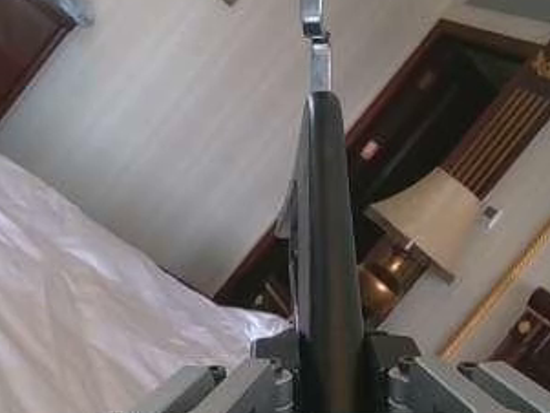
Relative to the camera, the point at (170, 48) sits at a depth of 3.53 m.
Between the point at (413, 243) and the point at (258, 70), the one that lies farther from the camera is the point at (258, 70).
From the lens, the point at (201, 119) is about 3.72 m away.
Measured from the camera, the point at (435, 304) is 2.89 m away.
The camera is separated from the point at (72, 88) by 3.42 m.
